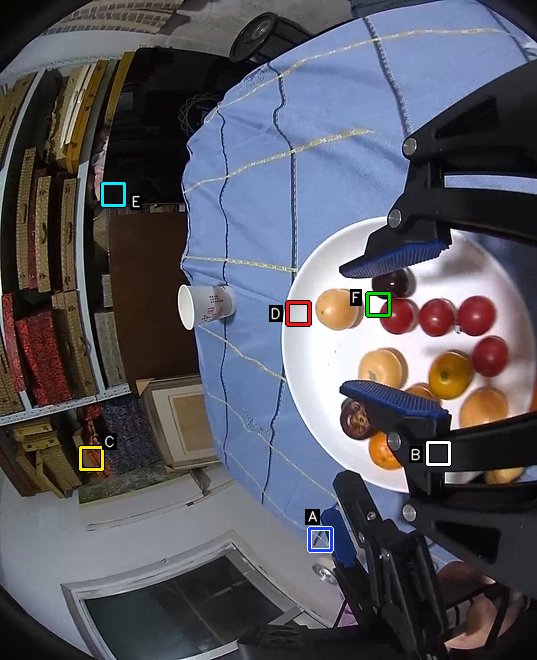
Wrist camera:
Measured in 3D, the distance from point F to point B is 7.2 inches.
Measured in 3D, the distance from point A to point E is 52.3 inches.
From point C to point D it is 65.1 inches.
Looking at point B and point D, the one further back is point D.
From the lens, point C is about 42.6 inches away.
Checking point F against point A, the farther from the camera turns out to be point A.
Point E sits 31.1 inches from the camera.
